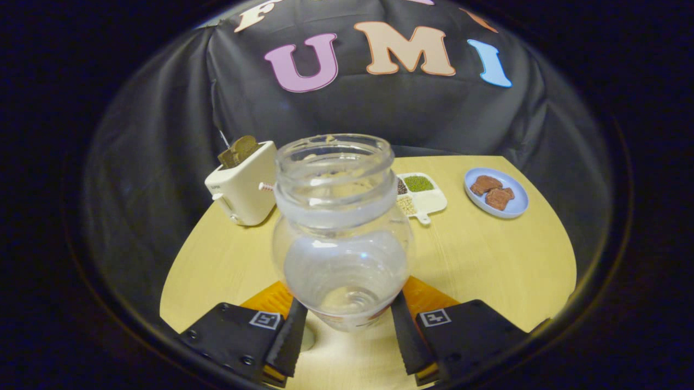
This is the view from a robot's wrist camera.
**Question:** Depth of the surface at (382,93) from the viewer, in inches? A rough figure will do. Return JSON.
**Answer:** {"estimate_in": 22}

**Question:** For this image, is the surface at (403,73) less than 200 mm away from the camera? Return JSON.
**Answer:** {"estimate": false}

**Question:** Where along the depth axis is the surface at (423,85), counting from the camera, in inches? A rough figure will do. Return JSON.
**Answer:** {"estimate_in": 20}

